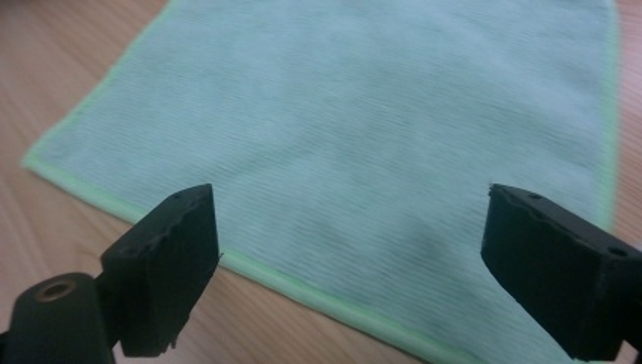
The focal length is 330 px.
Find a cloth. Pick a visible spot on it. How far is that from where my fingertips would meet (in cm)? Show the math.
Where the fingertips would meet: at (346, 200), depth: about 11.2 cm
Cloth: at (364, 129), depth: about 15.6 cm
Forward = object depth - fingertip depth = 15.6 - 11.2 = 4.4 cm
Right of the fingertips: about 1.2 cm
Down from the fingertips: about -3.1 cm
Straight-line distance = sqrt(forward^2 + right^2 + down^2) = sqrt(4.4^2 + 1.2^2 + (-3.1)^2) = 5.5 cm
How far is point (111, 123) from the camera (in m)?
0.17
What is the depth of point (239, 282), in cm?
13.0
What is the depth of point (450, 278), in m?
0.12
